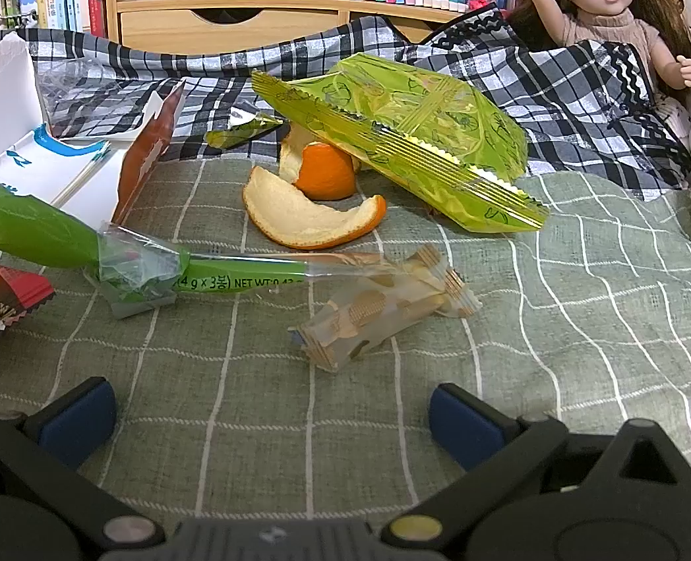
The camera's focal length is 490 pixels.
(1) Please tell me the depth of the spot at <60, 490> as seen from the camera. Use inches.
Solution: approx. 2 in
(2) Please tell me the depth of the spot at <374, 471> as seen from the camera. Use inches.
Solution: approx. 5 in
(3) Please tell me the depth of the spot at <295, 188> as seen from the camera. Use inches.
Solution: approx. 9 in
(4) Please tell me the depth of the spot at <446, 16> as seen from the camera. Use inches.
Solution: approx. 18 in
